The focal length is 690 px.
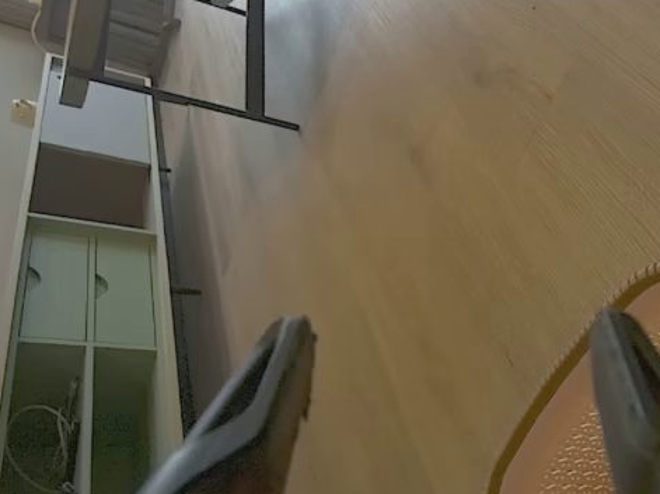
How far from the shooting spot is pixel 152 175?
7.195 feet

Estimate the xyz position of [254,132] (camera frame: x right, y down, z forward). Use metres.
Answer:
(-0.193, -0.305, 1.869)

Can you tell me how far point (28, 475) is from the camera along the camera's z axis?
1.577 meters

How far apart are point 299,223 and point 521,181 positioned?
738mm

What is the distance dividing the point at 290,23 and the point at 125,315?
80.9 centimetres

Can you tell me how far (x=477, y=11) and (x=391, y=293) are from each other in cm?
42.5

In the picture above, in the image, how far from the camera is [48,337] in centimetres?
162.5

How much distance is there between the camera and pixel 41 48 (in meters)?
3.297

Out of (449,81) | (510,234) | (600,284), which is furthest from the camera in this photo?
(449,81)

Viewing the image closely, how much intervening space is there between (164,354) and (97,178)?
2.585ft

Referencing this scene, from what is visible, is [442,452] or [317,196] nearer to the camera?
[442,452]

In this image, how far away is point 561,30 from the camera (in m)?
0.750

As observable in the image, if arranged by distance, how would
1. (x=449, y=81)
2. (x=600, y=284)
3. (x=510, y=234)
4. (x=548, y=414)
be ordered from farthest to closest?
(x=449, y=81) > (x=510, y=234) > (x=600, y=284) > (x=548, y=414)

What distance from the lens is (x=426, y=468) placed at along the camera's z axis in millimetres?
886

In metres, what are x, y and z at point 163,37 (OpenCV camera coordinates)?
(-0.767, -0.986, 3.357)

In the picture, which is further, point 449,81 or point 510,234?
point 449,81

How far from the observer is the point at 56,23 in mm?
2942

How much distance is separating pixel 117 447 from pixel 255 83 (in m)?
0.947

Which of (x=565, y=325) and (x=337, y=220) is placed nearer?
(x=565, y=325)

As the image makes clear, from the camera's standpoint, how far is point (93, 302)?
5.734 feet

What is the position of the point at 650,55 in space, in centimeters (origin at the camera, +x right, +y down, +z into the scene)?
(30.4, -18.3, 61.5)

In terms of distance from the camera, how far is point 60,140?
2.166 m

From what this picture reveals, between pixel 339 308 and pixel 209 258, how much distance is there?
95.0cm
